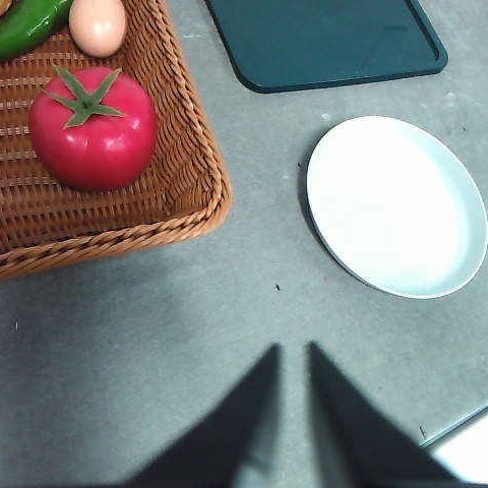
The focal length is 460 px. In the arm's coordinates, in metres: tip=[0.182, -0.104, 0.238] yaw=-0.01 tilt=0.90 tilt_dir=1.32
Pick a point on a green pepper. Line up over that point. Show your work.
Green pepper: at (13, 29)
Going straight down, the gripper lands at: (201, 443)
Error right in the image: about -0.173 m
Error up in the image: about 0.272 m
Image right, in the arm's axes = (cos(yaw), sin(yaw)) = (cos(-0.01), sin(-0.01)) = (1.000, -0.010)
Image up, in the arm's axes = (-sin(yaw), cos(yaw)) = (0.010, 1.000)
Move = error right * image right + error up * image up = -0.173 * (1.000, -0.010) + 0.272 * (0.010, 1.000) = (-0.170, 0.274) m
New position = tip + move = (0.182, -0.104) + (-0.170, 0.274) = (0.012, 0.170) m
Length of the move = sqrt((-0.170)^2 + 0.274^2) = 0.322 m
Lined up already (within 0.02 m)? 0.322 >= 0.02, so no
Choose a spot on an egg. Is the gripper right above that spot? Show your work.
Egg: at (98, 24)
Going straight down, the gripper lands at: (201, 443)
Error right in the image: about -0.115 m
Error up in the image: about 0.288 m
Image right, in the arm's axes = (cos(yaw), sin(yaw)) = (cos(-0.01), sin(-0.01)) = (1.000, -0.010)
Image up, in the arm's axes = (-sin(yaw), cos(yaw)) = (0.010, 1.000)
Move = error right * image right + error up * image up = -0.115 * (1.000, -0.010) + 0.288 * (0.010, 1.000) = (-0.112, 0.289) m
New position = tip + move = (0.182, -0.104) + (-0.112, 0.289) = (0.070, 0.185) m
Length of the move = sqrt((-0.112)^2 + 0.289^2) = 0.310 m
Lined up (within 0.02 m)? 0.310 >= 0.02, so no
